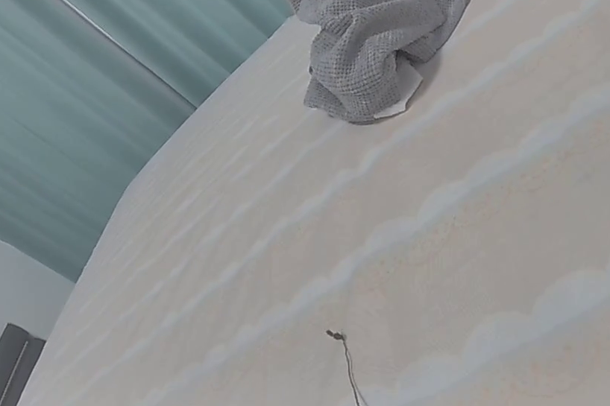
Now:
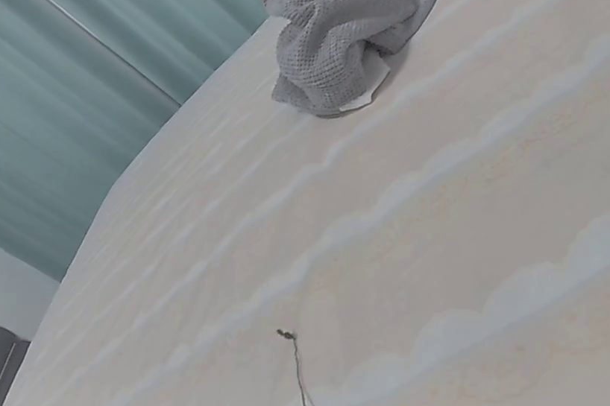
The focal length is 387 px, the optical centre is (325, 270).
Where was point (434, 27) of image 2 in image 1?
[465, 38]
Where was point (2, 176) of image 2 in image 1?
[17, 175]
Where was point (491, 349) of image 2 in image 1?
[540, 348]
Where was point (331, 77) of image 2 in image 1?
[369, 85]
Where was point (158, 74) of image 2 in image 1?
[173, 76]
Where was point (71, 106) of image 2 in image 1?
[86, 106]
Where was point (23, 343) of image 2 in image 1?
[37, 341]
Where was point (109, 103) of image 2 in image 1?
[125, 105]
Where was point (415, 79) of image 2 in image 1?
[450, 89]
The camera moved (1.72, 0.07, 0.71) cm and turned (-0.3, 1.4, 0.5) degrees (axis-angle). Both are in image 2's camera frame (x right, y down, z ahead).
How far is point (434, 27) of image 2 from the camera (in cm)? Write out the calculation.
In image 1: (465, 38)
Lens distortion: too large to triangulate
Depth ≈ 24.1 cm
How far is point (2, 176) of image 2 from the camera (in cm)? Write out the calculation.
In image 1: (17, 175)
Lens distortion: too large to triangulate
Depth ≈ 163.8 cm
